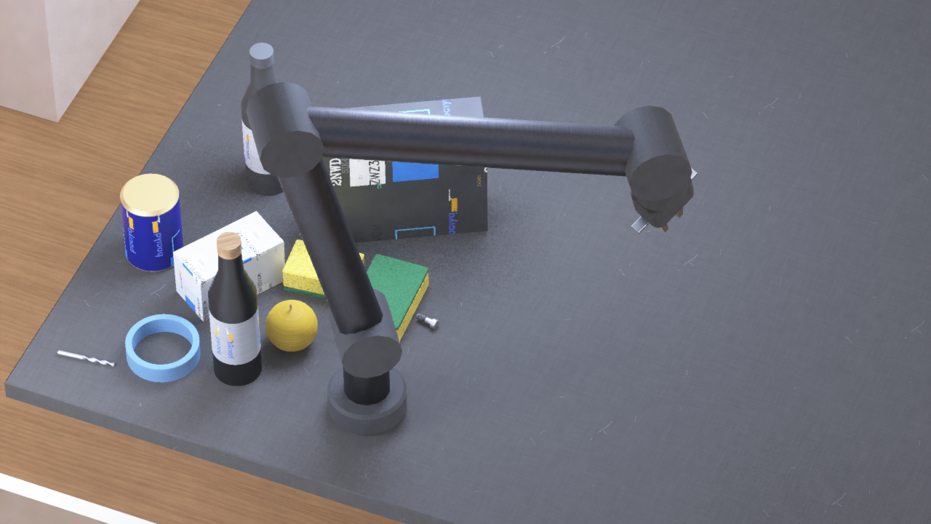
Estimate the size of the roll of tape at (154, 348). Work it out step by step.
True size ≈ 9.1 cm
Edges: (126, 348), (199, 348)
Size in pixels = 199 - 126 = 73 px
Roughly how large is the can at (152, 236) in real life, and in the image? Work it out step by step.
True size ≈ 12.6 cm
Edges: (147, 174), (155, 271)
Size in pixels = sqrt((155 - 147)^2 + (271 - 174)^2) = 97 px
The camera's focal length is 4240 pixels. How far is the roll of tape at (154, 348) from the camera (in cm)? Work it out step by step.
Depth = focal length * true size / size in pixels = 4240 * 9.1 / 73 = 528.5 cm
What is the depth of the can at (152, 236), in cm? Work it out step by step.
Depth = focal length * true size / size in pixels = 4240 * 12.6 / 97 = 550.8 cm
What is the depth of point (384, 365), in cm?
510.6
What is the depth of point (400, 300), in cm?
529.1
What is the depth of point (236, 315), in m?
5.145
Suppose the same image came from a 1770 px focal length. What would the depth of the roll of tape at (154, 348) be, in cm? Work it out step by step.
Depth = focal length * true size / size in pixels = 1770 * 9.1 / 73 = 220.6 cm
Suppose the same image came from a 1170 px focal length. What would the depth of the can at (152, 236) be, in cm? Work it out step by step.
Depth = focal length * true size / size in pixels = 1170 * 12.6 / 97 = 152.0 cm
